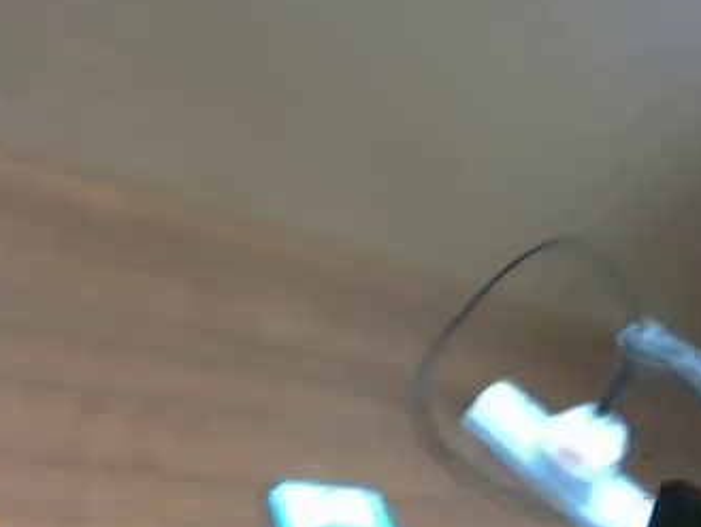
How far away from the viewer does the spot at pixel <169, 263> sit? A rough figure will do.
541 mm

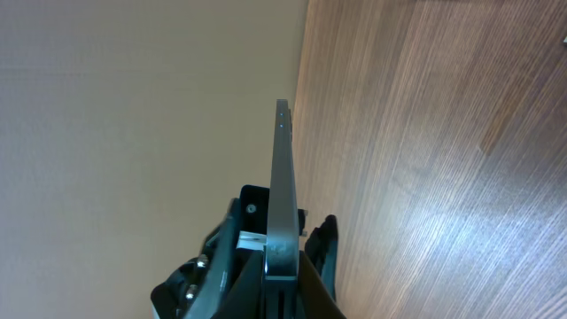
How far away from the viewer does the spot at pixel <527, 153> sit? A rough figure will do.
302 mm

